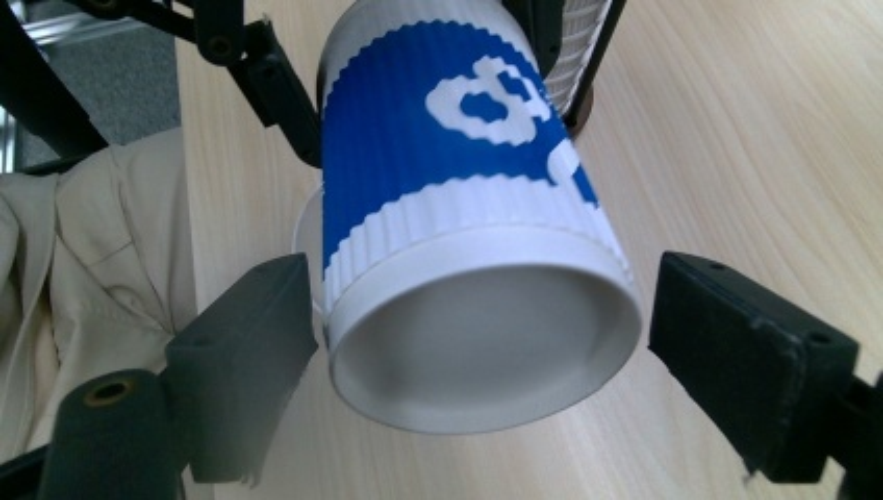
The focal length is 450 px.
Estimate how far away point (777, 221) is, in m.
0.28
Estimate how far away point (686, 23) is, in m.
0.34
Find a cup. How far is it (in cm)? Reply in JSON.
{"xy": [482, 317], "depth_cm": 9.7}
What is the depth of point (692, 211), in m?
0.29
